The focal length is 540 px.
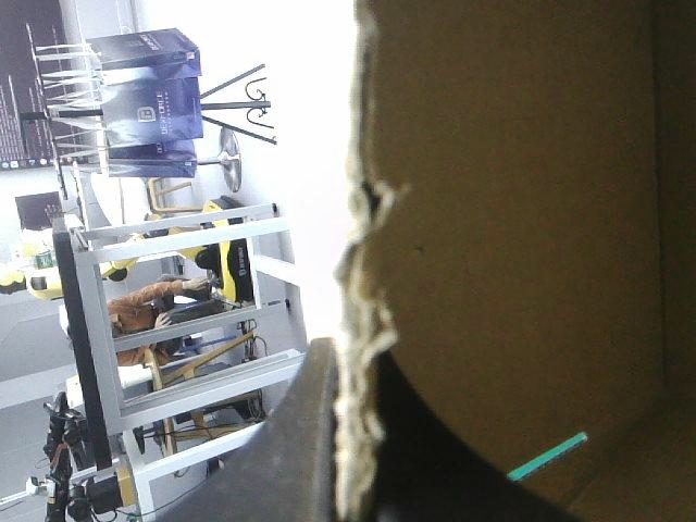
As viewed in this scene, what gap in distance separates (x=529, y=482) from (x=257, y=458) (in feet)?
0.411

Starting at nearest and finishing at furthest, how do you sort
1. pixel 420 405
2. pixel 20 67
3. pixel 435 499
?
1. pixel 435 499
2. pixel 420 405
3. pixel 20 67

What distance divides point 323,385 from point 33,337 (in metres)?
4.804

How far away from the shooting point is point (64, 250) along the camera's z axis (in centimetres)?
179.1

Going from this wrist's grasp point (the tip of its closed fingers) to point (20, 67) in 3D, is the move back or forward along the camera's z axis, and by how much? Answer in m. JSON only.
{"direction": "forward", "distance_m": 3.842}

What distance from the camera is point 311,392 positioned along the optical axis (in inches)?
3.60

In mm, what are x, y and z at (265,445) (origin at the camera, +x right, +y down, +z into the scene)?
(-11, 30, 76)

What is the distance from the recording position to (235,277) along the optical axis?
11.321 feet

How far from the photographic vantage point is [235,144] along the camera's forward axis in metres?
3.347

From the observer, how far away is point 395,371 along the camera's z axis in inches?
3.83

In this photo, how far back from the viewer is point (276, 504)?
61 millimetres

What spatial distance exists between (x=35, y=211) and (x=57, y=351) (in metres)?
1.175

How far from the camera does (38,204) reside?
150.86 inches

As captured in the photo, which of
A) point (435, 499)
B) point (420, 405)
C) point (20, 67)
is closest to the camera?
point (435, 499)

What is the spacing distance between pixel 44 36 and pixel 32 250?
1679 mm

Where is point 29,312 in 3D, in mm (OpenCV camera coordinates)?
(-2407, 603, 4170)

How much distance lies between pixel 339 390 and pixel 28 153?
15.248 feet

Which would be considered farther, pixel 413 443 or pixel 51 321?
pixel 51 321

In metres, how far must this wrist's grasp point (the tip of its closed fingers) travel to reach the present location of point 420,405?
0.035

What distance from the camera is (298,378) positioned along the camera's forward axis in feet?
0.317

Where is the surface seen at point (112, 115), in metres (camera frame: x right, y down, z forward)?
(-0.940, -0.483, 2.205)

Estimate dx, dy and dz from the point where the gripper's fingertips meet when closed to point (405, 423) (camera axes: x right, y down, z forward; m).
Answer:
(0.008, -0.003, -0.039)

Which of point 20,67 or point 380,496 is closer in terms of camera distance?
point 380,496

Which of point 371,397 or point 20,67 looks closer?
point 371,397

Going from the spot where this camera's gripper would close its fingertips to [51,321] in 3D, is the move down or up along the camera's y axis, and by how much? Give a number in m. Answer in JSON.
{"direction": "down", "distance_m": 0.649}

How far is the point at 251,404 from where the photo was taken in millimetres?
3672

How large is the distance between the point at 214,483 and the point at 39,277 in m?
3.807
